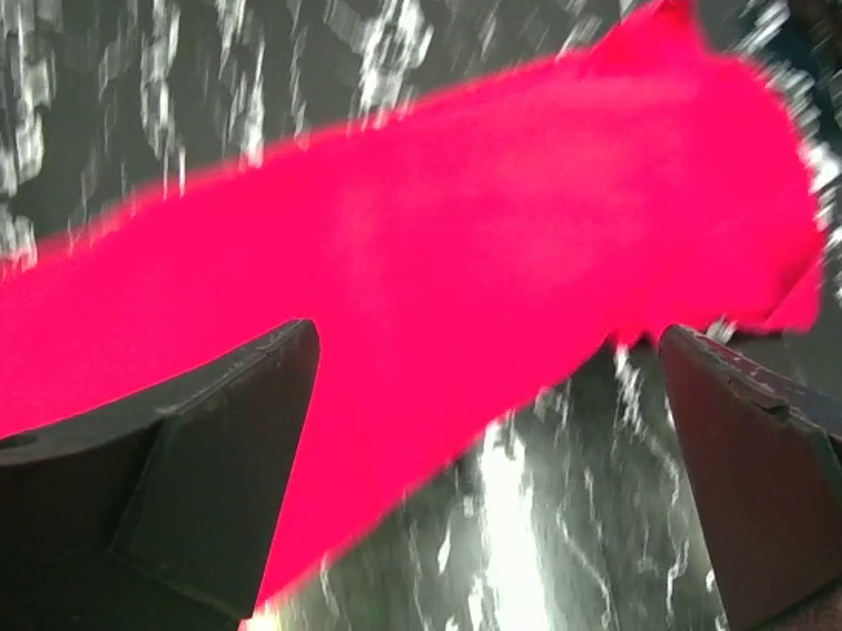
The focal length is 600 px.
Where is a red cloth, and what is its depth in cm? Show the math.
Location: (611, 190)
Edges: (321, 130), (474, 436)
Size in the image = √((474 - 321)² + (436 - 130)²) = 342 px
Physical size ≈ 24.6 cm
Depth = focal length × physical size / size in the image = 600 × 24.6 / 342 = 43.2 cm
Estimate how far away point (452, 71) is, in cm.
47.5
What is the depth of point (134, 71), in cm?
44.0
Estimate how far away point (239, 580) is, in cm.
10.7
